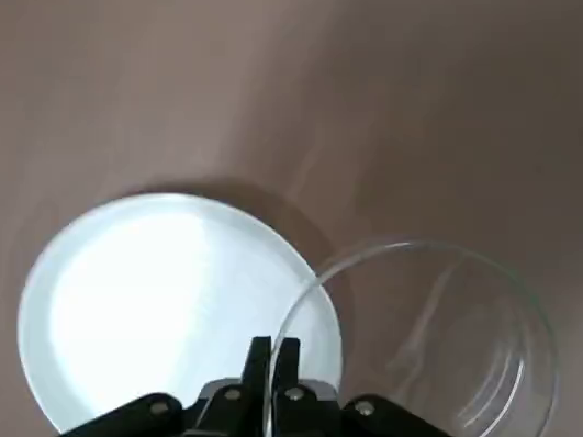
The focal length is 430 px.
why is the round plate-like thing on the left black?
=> It isn't black, it's white with a bright glare on it.
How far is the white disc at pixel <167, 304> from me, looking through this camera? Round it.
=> 26 centimetres
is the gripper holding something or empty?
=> holding something by its rim
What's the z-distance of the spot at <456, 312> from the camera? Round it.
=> 25 centimetres
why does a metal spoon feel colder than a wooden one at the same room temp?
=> Metal conducts heat away from your hand faster than wood does.
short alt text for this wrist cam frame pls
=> Gripper at a clear glass rim beside a white disc
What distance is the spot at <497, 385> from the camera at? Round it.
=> 26 centimetres
